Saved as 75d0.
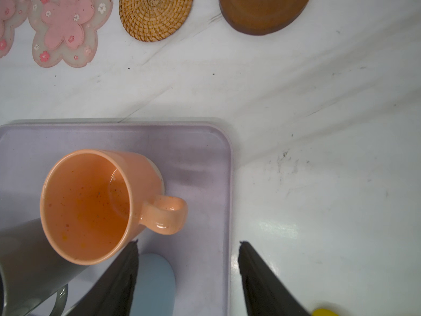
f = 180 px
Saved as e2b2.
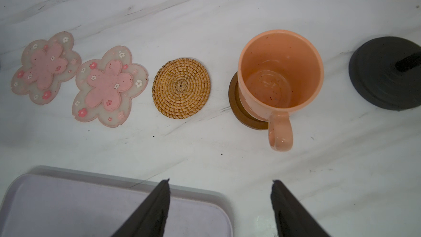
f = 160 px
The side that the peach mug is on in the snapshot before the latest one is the left.
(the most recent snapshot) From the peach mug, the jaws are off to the left as seen in the photo.
